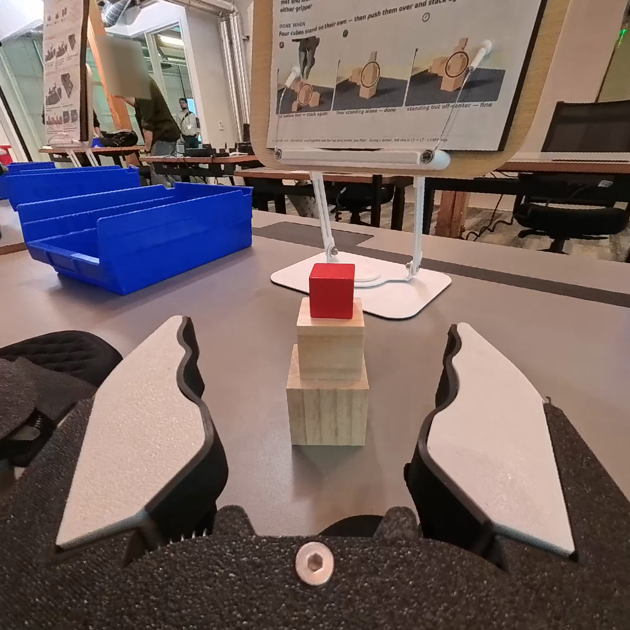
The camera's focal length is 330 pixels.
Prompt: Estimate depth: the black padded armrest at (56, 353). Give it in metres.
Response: Its depth is about 0.295m.

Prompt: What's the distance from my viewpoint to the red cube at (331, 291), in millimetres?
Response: Approximately 183mm.

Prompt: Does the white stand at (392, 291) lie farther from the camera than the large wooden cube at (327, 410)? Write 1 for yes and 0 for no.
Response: 1

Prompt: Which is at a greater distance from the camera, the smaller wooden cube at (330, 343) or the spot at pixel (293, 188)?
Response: The spot at pixel (293, 188) is the more distant one.

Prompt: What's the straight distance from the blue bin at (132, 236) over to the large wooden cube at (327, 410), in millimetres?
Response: I'd say 371mm.

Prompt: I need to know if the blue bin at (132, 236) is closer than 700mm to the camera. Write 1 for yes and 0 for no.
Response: 1

